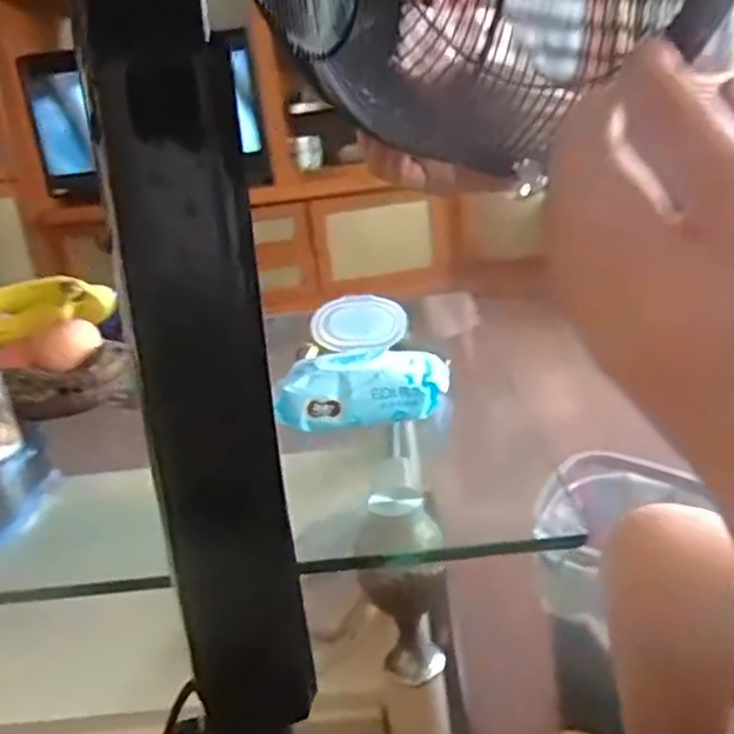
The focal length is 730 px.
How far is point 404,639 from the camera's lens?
69.0 centimetres

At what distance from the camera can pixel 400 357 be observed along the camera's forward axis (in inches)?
32.93

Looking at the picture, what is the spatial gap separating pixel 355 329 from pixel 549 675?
53.7 cm

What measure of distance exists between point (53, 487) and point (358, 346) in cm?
68.5

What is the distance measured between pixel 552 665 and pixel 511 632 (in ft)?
0.217

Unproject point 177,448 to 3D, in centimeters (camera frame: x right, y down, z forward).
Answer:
(-7.6, 3.3, 29.0)

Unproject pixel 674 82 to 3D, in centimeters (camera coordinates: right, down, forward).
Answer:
(6.9, -6.4, 16.4)

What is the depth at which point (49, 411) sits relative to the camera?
2.983 feet

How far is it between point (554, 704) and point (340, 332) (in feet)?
1.854

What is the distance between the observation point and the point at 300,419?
2.537 feet

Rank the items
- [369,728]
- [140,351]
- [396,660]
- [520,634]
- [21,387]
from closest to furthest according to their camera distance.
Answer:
[140,351], [396,660], [369,728], [21,387], [520,634]

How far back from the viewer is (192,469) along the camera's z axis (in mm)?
294

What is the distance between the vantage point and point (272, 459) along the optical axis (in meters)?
0.292

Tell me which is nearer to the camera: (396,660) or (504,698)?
(396,660)

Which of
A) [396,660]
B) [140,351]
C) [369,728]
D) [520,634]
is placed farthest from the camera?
[520,634]

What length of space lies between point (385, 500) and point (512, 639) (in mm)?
478

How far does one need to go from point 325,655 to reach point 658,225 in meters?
0.673

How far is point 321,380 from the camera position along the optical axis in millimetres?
773

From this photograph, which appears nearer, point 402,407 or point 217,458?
point 217,458

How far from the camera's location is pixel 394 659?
681 millimetres

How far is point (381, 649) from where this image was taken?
30.33 inches

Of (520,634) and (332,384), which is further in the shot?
(520,634)

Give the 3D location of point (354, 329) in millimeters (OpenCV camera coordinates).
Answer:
(-14, -42, 829)
